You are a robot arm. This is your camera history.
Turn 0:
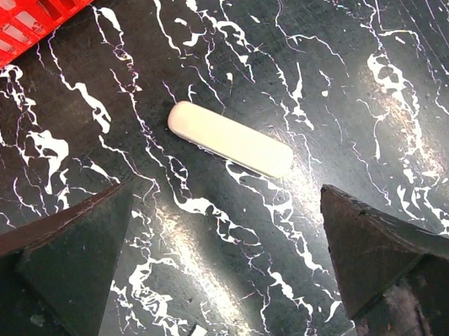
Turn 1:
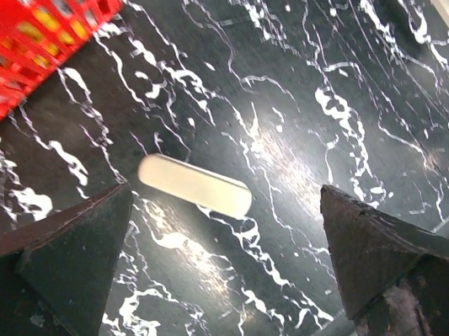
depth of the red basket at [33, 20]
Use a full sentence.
The red basket at [33, 20] sits 22.1 cm from the camera.
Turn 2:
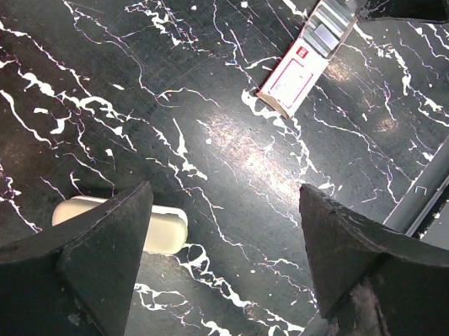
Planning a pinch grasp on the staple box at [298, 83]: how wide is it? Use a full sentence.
To fit around the staple box at [298, 83], the fingers should spread 4.1 cm.
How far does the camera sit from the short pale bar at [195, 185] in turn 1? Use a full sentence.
The short pale bar at [195, 185] in turn 1 lies at roughly 28.7 cm from the camera.
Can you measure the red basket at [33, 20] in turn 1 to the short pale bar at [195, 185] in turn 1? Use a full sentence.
The red basket at [33, 20] in turn 1 and the short pale bar at [195, 185] in turn 1 sit about 17.2 cm from each other.
